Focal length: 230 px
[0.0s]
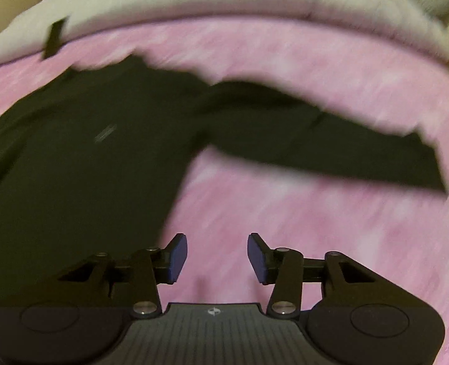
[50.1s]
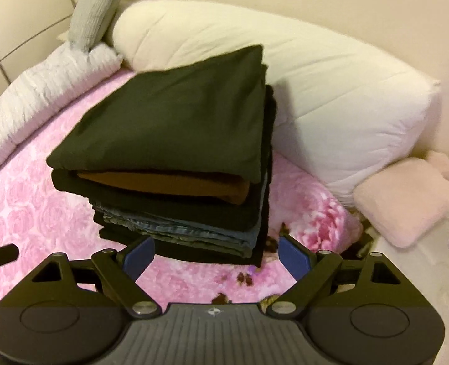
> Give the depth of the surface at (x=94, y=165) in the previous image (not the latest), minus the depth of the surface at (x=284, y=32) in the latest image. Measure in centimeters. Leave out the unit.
-14.2
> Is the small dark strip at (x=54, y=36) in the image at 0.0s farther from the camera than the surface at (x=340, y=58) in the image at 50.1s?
Yes.
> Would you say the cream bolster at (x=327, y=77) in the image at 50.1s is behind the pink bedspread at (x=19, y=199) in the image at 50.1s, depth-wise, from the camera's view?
No.
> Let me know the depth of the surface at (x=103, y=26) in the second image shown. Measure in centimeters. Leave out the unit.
71.8
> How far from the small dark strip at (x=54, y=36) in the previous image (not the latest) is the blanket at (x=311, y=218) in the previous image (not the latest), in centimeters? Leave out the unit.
89.0
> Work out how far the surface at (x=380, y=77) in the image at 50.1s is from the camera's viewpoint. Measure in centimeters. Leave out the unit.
32.5
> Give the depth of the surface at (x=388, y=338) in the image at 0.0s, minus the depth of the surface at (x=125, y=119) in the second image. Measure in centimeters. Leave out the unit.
-27.2
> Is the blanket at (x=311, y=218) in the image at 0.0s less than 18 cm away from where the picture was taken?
No.
